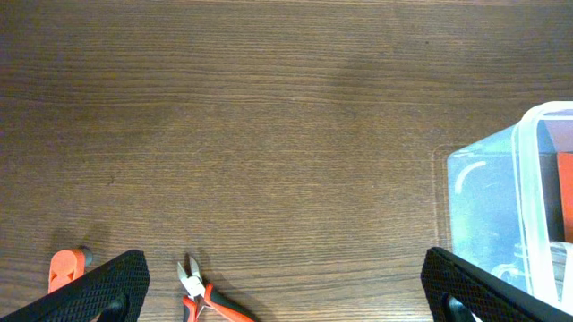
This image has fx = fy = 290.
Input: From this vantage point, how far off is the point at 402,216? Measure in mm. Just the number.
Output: 250
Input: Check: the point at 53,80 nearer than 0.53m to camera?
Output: Yes.
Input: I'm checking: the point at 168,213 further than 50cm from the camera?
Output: No.
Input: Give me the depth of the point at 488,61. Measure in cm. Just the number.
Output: 27.9
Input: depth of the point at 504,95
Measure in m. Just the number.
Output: 0.274
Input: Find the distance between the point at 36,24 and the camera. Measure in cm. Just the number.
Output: 27.0
